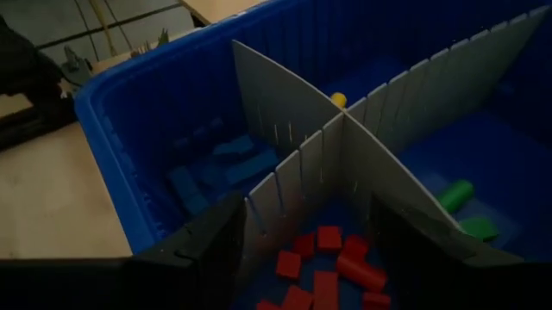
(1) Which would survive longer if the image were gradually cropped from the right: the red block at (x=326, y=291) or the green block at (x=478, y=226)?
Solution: the red block
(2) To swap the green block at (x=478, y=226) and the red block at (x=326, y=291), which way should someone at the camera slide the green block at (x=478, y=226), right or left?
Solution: left
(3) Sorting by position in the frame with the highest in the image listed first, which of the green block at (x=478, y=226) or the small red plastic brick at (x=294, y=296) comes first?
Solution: the green block
